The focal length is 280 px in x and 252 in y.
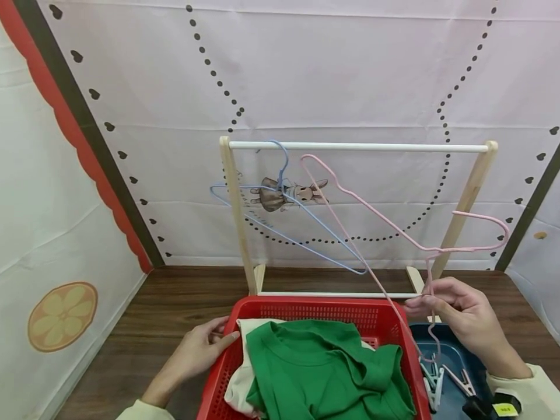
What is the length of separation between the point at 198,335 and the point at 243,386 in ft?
0.42

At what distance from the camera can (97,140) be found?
0.62m

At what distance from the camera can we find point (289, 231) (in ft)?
2.27

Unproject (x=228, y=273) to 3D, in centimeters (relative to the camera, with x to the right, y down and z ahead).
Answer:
(-13.9, 19.5, 81.9)

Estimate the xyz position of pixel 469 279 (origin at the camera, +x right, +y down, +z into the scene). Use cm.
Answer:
(52.7, 21.6, 72.0)

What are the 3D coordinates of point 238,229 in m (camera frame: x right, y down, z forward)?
(-0.076, 0.042, 0.565)

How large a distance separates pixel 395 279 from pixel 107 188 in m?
0.71

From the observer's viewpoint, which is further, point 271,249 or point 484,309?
point 271,249

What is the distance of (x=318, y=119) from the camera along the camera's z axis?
540mm

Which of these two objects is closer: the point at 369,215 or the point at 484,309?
the point at 484,309

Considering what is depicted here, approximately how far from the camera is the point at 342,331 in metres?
0.58

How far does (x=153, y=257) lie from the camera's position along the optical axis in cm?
82.4

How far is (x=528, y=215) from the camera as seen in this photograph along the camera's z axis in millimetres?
588

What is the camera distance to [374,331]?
0.59 metres

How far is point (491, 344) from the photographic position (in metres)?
0.30

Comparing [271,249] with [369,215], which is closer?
[369,215]

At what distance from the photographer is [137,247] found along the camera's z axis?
2.541 ft

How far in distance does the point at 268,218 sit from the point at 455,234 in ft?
1.34

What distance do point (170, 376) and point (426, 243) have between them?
617 millimetres

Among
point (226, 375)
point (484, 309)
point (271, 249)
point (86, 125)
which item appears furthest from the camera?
point (271, 249)

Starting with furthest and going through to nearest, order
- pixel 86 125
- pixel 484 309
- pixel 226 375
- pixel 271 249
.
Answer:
pixel 271 249
pixel 86 125
pixel 226 375
pixel 484 309

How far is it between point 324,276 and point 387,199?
27.5 centimetres

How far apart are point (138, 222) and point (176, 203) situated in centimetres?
12.1
